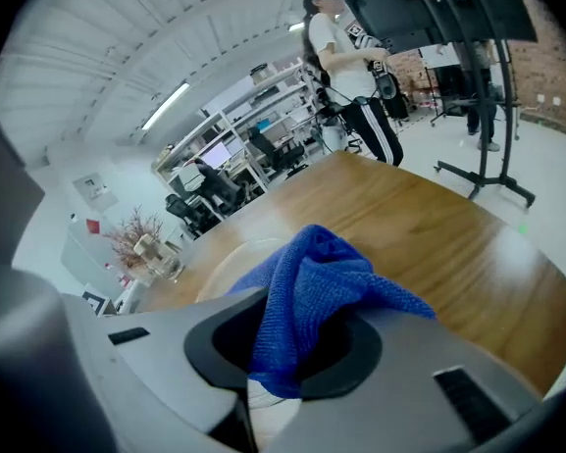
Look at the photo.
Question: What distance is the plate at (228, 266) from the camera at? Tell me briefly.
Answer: Along the camera's viewing axis, the plate at (228, 266) is 27.0 cm out.

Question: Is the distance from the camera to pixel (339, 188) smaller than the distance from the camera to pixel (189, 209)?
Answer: yes

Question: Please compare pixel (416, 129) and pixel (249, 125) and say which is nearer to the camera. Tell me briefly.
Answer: Comparing pixel (416, 129) and pixel (249, 125), the smaller distance from the camera belongs to pixel (416, 129).

